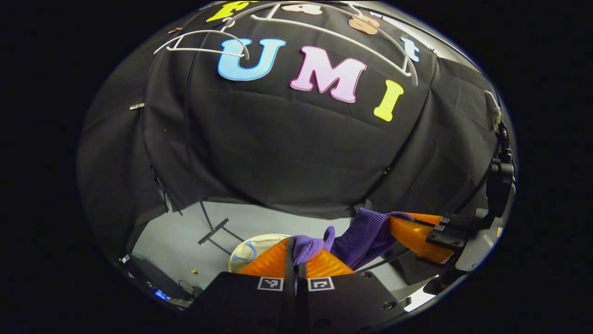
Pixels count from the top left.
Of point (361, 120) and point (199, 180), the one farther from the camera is point (199, 180).
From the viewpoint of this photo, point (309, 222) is 112.5 centimetres away.
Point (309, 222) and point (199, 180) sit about 90.0 centimetres from each other.
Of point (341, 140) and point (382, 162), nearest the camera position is point (341, 140).
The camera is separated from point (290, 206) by 104.9 centimetres.
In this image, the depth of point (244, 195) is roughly 97.7 centimetres.
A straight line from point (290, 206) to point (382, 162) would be 75.1 centimetres long.
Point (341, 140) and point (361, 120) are 17.2 centimetres apart.
